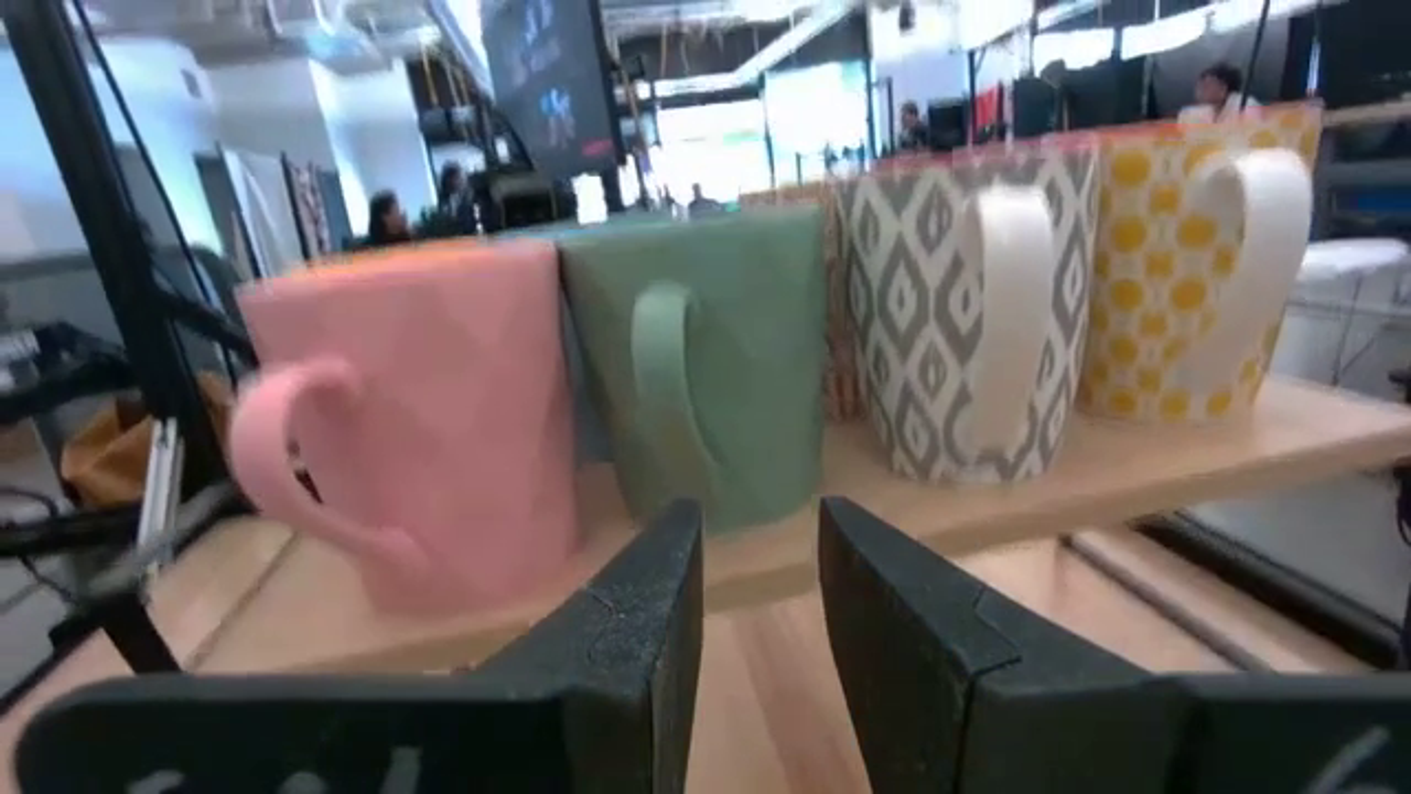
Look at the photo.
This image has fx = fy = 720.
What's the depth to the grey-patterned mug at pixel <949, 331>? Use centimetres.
It's about 21.7 cm away.
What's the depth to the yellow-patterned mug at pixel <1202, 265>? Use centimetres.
It's about 23.4 cm away.
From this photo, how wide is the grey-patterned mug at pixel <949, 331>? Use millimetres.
Close to 76 mm.
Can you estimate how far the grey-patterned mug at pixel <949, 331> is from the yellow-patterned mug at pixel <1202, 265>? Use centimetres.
Just about 9.4 cm.
